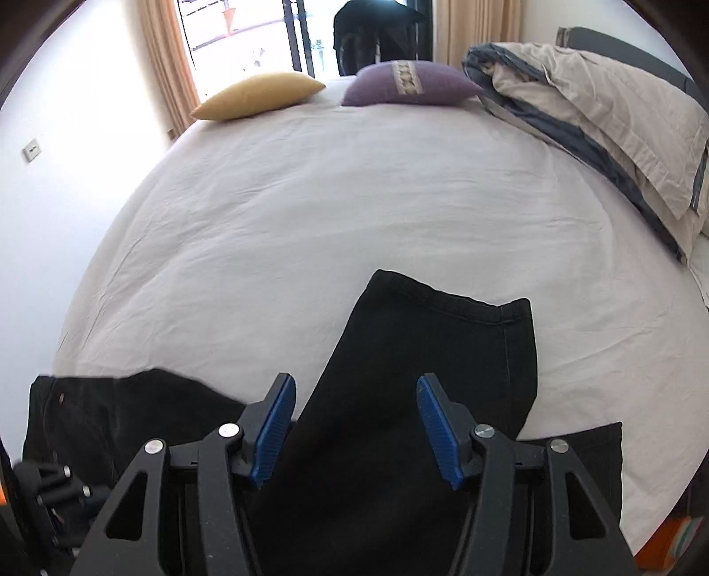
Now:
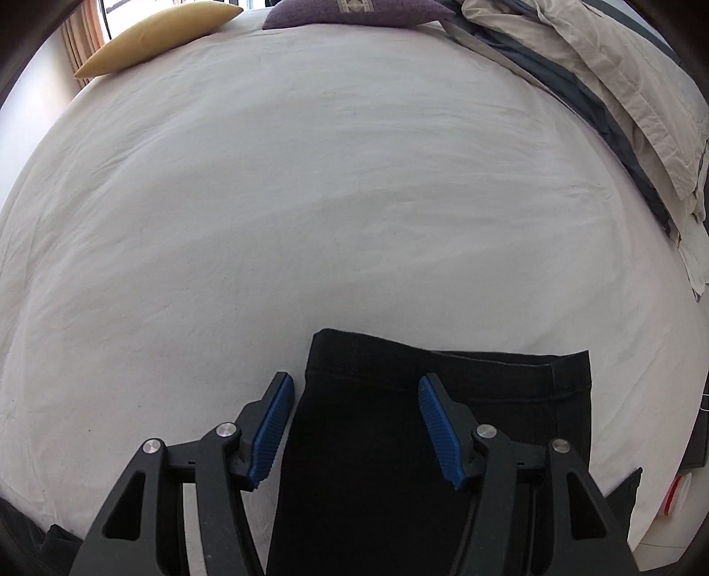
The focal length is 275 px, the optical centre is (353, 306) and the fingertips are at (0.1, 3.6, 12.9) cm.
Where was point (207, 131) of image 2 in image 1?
[317, 185]
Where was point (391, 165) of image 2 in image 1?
[420, 211]
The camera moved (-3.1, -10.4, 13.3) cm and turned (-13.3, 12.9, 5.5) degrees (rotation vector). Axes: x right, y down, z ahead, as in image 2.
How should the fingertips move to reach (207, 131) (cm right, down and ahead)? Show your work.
Match in image 1: (317, 185)
Lens distortion: too large to triangulate
Depth by eye ≈ 17.9 cm
Right of the camera ≈ -12.8 cm
Down from the camera ≈ -15.4 cm
Offset = (right, down, depth) - fingertips = (-12.8, -15.4, 17.9) - (0.1, 3.6, 12.9) = (-12.9, -19.0, 5.0) cm
Would closing now pinch that exact spot? no
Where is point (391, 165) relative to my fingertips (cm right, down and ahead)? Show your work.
Match in image 1: (420, 211)
Lens distortion: significant, but it mostly cancels in the depth
With the camera's turn undone = (420, 211) rotated by (13.3, -12.9, -5.5) degrees = (347, 132)
Parallax in x = 347 - 391 = -44 px
Pixels from centre = 347 - 353 = -6 px
Depth = (focal length * move right - pixels from centre * move ahead) / parallax = (275 * (-3.1) - (-6) * 13.3) / (-44) = (-852.5 - (-79.8)) / (-44) = -772.7 / (-44) = 17.6 cm
Right of the camera ≈ 2.7 cm
Down from the camera ≈ -10.1 cm
Offset = (right, down, depth) - fingertips = (2.7, -10.1, 17.6) - (0.1, 3.6, 12.9) = (2.6, -13.7, 4.7) cm
Would closing now pinch that exact spot? no
